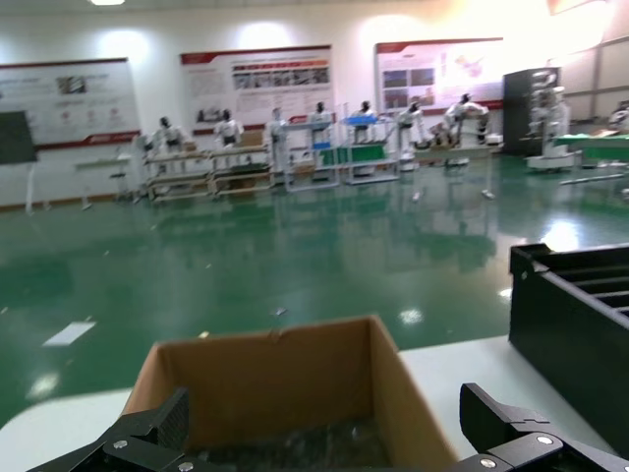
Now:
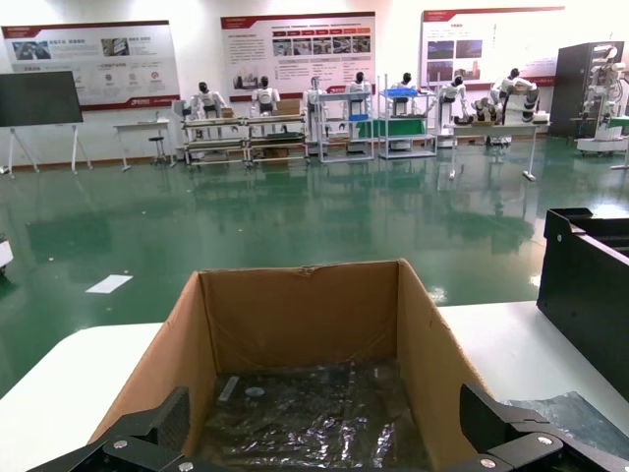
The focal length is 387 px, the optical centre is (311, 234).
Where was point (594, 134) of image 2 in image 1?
[542, 152]
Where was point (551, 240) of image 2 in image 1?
[517, 278]
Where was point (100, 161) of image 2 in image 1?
[59, 201]
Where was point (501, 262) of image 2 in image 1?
[470, 280]
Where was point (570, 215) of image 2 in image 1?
[532, 251]
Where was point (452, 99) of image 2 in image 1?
[410, 125]
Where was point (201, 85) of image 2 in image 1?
[163, 120]
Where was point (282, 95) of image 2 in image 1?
[245, 127]
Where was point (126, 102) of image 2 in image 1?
[84, 140]
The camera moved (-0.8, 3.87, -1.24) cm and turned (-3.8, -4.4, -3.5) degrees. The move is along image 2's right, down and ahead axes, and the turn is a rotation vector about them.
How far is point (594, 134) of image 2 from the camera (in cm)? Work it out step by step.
Same point in image 1: (542, 152)
Lens distortion: small
Without the rotation = (542, 152) rotated by (3.8, 4.4, 3.5) degrees = (594, 136)
Parallax in y = 136 - 134 = 2 px, too small to triangulate
Depth ≈ 569.1 cm
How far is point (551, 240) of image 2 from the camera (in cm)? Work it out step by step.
Same point in image 1: (517, 278)
Lens distortion: small
Without the rotation = (517, 278) rotated by (3.8, 4.4, 3.5) degrees = (553, 267)
Parallax in y = 267 - 240 = 27 px
Pixels from centre = 267 - 234 = 33 px
Depth = (focal length · move down - pixels from centre · move ahead) / parallax = (387 · 3.87 - 33 · (-1.24)) / 27 = (1497.69 - (-40.92)) / 27 = 1538.61 / 27 = 57.0 cm
